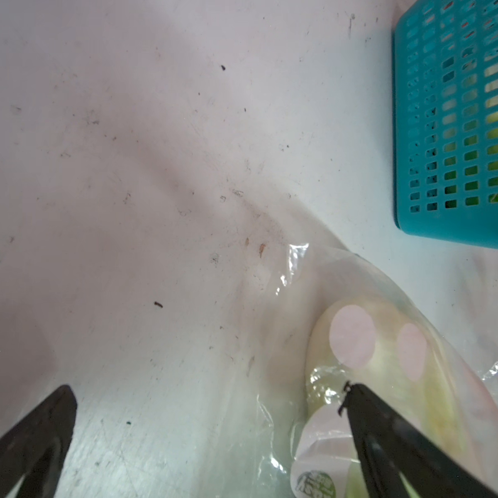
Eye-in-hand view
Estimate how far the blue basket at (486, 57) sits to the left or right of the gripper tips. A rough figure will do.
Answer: 0.20 meters right
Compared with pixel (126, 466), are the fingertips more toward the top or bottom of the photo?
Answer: top
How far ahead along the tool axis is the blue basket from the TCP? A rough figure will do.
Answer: 0.17 meters
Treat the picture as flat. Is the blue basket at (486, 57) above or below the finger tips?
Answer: above
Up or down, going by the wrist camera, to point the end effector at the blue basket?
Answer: up
